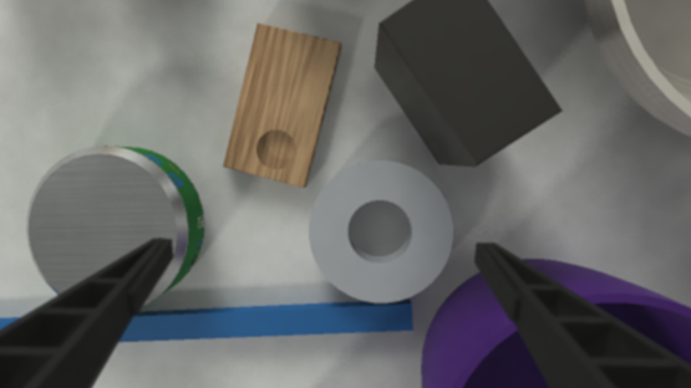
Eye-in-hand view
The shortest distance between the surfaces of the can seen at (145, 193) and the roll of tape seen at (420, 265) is 2 inches.
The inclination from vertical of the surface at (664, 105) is 2 degrees.
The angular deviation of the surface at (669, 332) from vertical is 4 degrees.
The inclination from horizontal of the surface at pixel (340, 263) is 0 degrees.
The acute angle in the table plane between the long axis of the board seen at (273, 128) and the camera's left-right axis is 75 degrees.
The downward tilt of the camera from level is 85 degrees.
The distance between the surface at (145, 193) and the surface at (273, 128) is 3 inches.
